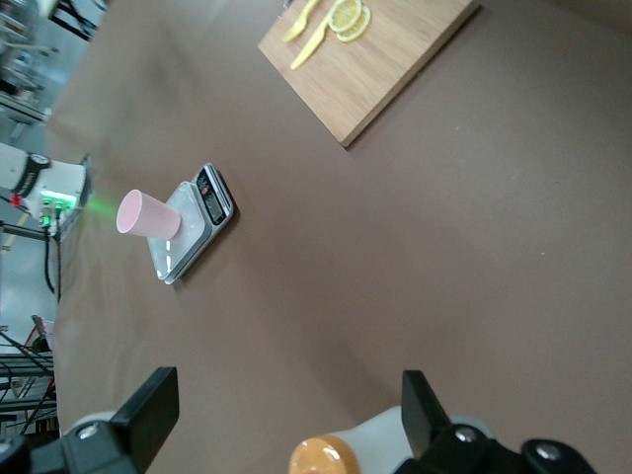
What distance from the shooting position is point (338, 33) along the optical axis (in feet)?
1.895

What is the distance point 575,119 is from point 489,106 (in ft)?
0.291

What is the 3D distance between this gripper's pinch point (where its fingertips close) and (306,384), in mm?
343

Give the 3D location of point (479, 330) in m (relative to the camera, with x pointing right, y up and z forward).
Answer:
(0.159, -0.091, 0.377)

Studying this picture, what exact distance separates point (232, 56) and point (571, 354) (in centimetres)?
77.6

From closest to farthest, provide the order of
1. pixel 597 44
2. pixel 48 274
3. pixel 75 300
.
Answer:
pixel 597 44 < pixel 75 300 < pixel 48 274

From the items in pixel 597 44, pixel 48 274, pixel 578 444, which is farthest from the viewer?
pixel 48 274

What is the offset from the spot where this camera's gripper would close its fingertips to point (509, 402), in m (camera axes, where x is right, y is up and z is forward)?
(0.185, -0.090, 0.182)

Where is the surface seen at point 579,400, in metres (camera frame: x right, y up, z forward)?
(0.218, -0.135, 0.316)

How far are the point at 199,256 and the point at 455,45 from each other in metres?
0.513

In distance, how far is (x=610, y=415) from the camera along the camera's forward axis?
0.993 ft

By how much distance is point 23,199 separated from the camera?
1.049 metres

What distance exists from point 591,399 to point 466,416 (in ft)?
0.343

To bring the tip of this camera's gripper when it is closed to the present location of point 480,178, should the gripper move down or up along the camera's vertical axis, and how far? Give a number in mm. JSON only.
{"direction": "up", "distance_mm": 126}

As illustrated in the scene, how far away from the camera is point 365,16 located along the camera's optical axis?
21.86 inches

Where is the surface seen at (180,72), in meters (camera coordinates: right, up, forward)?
(-0.336, 0.404, 0.923)

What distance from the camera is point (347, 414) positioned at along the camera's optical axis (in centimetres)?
43.9

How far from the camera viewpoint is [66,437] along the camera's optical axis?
0.102 meters

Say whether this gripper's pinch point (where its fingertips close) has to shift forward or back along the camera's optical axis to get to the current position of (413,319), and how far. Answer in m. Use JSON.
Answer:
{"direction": "forward", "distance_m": 0.256}

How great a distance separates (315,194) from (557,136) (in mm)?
302

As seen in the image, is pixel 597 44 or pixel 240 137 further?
pixel 240 137

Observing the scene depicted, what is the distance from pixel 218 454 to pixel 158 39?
1.052 meters

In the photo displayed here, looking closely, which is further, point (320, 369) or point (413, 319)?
point (320, 369)

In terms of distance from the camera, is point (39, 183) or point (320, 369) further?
point (39, 183)

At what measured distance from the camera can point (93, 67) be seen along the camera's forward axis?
135.9 centimetres

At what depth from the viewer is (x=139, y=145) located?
3.132 ft

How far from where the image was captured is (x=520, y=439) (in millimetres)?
333
